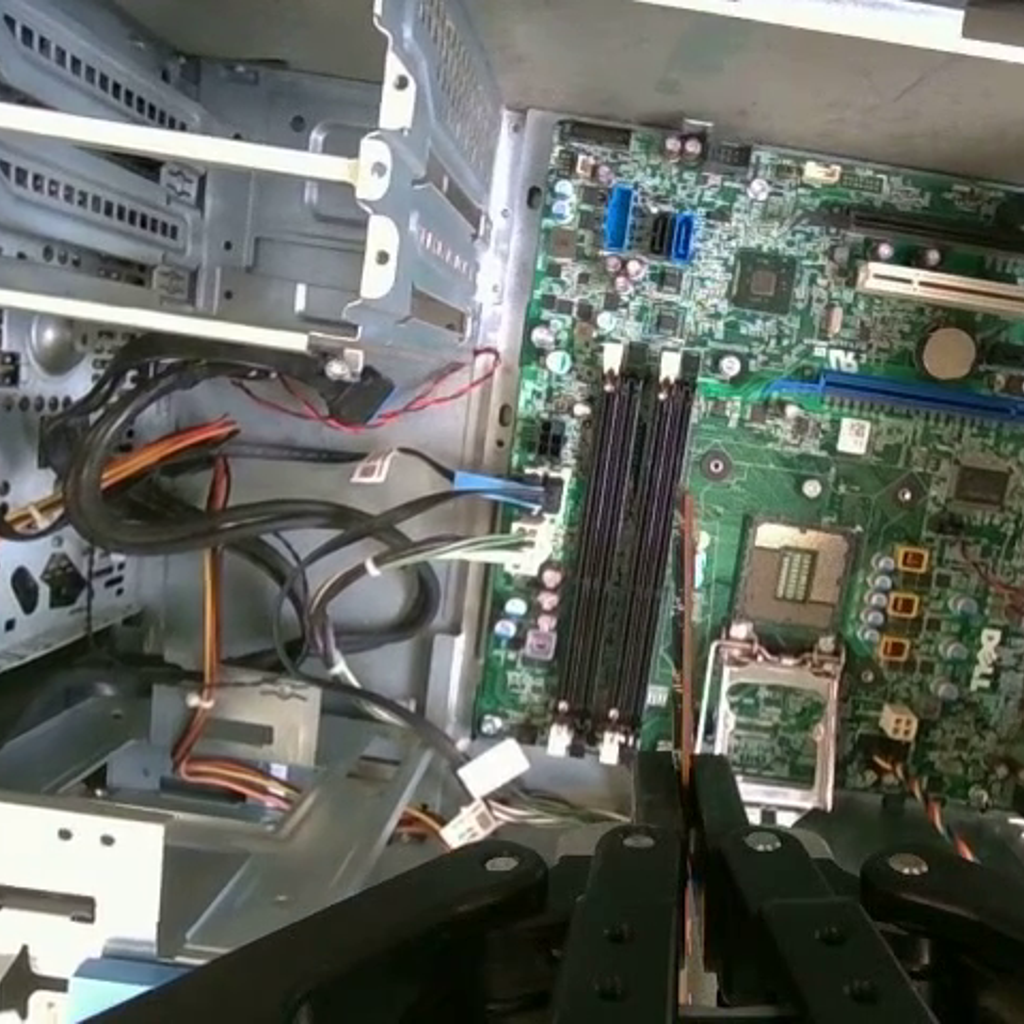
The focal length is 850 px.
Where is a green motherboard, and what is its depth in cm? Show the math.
Location: (884, 368)
Edges: (766, 799), (872, 164)
Span in pixels = sqrt((872 - 766)**2 + (799 - 164)**2) = 644 px
Actual span ~ 24.5 cm
Depth = focal length * actual span / span in pixels = 850 * 24.5 / 644 = 32.3 cm
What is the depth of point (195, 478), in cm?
33.5
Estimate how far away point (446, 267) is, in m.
0.26
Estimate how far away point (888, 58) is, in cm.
23.4
